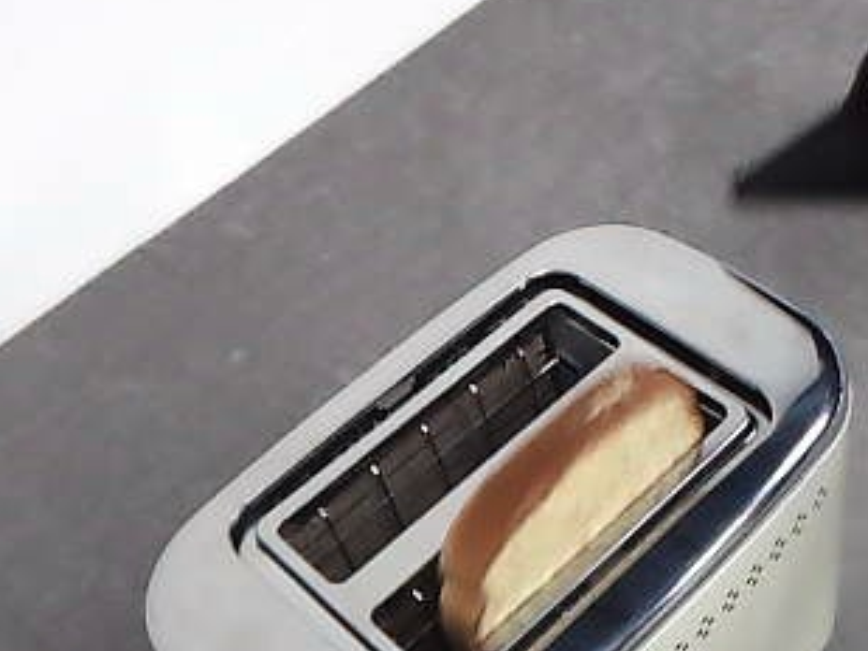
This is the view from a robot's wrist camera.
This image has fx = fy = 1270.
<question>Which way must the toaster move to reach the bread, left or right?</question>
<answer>Right</answer>
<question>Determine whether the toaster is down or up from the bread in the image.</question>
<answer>Down</answer>
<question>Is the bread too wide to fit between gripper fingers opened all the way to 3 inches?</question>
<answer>No</answer>
